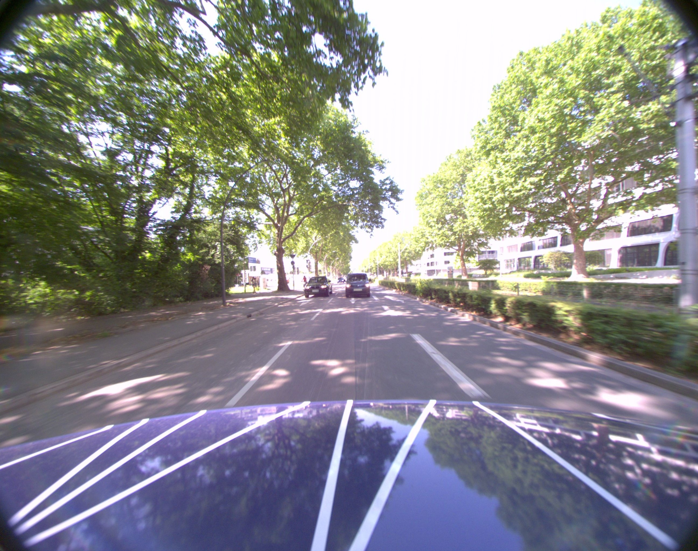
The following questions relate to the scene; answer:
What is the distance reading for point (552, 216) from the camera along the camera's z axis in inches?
1048

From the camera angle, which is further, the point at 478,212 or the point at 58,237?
the point at 478,212

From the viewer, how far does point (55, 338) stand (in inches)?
281

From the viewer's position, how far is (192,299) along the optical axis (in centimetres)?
1670

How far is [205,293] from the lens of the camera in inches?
683

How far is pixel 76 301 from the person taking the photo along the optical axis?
935cm

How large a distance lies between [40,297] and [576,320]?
1619 centimetres

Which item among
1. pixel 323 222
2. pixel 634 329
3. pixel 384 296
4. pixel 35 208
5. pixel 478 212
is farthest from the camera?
pixel 478 212

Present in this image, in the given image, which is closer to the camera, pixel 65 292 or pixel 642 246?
pixel 65 292

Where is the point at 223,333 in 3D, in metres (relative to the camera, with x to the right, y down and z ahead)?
(-4.25, 1.84, 8.21)

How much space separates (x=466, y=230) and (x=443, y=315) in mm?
38555

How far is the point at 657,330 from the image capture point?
376 centimetres

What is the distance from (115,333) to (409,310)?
1053 centimetres

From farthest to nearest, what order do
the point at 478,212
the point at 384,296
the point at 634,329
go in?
the point at 478,212, the point at 384,296, the point at 634,329

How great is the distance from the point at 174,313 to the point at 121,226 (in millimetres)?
4710

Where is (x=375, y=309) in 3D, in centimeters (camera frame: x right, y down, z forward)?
(118, 148, 1151)

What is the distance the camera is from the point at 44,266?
27.9 ft

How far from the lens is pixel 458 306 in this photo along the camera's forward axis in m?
10.7

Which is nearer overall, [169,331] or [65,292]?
[169,331]

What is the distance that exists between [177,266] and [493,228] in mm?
37690

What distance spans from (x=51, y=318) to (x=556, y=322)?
1558 centimetres

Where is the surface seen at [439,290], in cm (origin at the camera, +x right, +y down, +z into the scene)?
(464, 67, 1274)

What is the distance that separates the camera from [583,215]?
2433 centimetres
